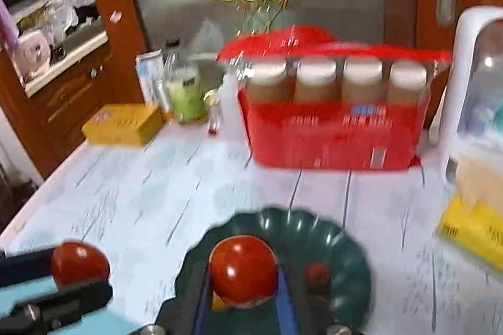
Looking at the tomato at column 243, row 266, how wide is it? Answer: Just about 2.5 centimeters.
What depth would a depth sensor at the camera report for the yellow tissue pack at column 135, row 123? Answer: Close to 66.4 centimeters.
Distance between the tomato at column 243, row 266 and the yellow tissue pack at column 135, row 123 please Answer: The distance is about 62.3 centimeters.
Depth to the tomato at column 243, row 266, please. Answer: The depth is 11.1 centimeters.
